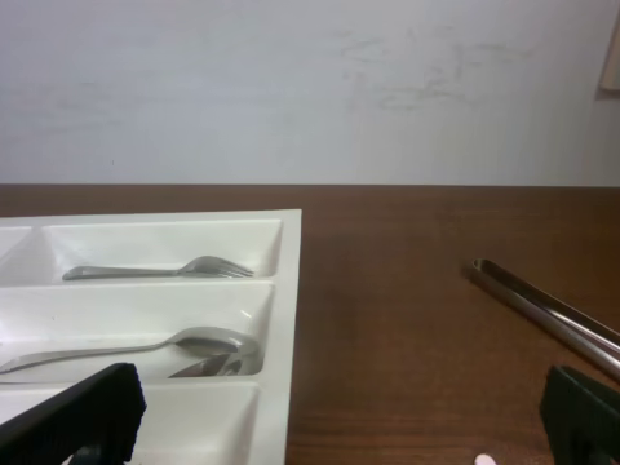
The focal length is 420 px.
Which lies at a shorter distance from the camera: the spot at pixel (109, 361) or the spot at pixel (168, 67)? -> That would be the spot at pixel (109, 361).
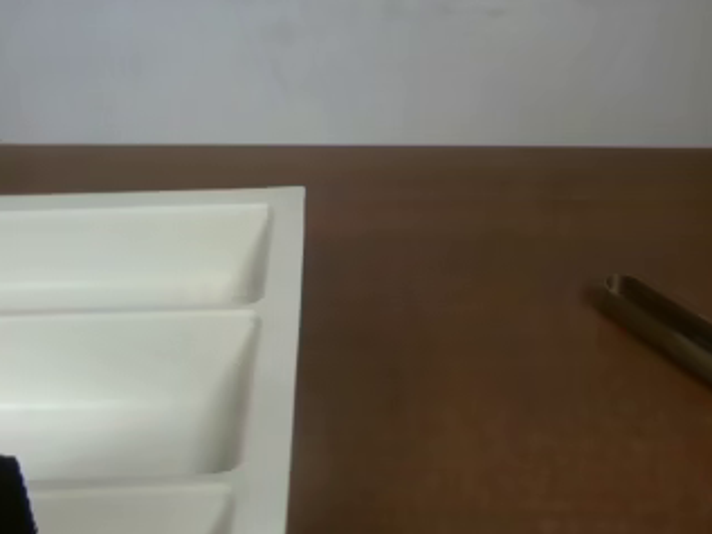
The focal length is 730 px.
Which lies at a shorter distance from the camera: the spot at pixel (661, 364) or the spot at pixel (639, 7)? -> That would be the spot at pixel (661, 364).
